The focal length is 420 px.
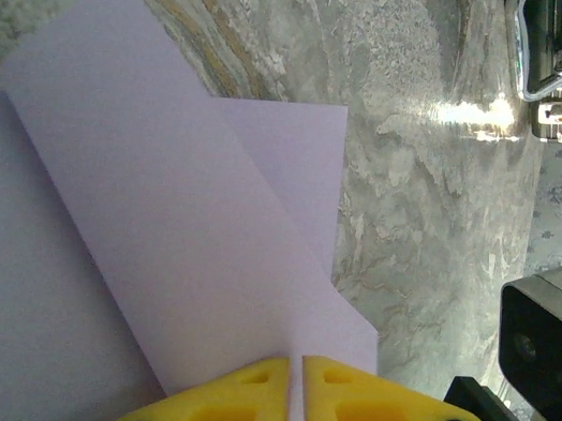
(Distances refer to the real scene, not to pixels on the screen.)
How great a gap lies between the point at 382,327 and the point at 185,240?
12.2cm

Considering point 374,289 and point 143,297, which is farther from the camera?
point 374,289

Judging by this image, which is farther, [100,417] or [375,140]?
[375,140]

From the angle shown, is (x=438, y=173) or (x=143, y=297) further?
(x=438, y=173)

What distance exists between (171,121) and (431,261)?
0.581ft

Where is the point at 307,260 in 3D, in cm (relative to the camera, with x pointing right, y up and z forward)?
(0.6, -1.2, 9.9)

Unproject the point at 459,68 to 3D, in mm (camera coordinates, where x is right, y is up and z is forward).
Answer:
(86, 69, 202)

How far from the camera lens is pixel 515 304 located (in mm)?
132

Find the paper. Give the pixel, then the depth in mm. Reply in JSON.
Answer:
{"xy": [156, 210], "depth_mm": 69}

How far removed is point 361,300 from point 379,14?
9.6 centimetres

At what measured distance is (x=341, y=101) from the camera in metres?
0.12

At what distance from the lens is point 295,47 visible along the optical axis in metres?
0.10

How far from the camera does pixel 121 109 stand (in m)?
0.06

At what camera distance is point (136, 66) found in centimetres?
6.4

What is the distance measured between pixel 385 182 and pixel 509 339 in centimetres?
6.8

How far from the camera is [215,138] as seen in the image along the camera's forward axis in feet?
0.25

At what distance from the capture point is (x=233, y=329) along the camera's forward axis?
0.273ft

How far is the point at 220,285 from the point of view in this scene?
0.08m
